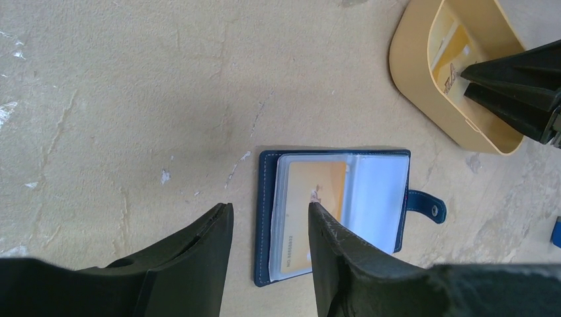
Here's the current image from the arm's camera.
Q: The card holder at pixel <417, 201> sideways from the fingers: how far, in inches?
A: 5.4 inches to the right
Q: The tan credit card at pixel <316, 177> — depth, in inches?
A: 8.5 inches
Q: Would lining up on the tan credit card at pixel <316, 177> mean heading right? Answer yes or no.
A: Yes
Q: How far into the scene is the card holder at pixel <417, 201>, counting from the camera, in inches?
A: 10.9 inches
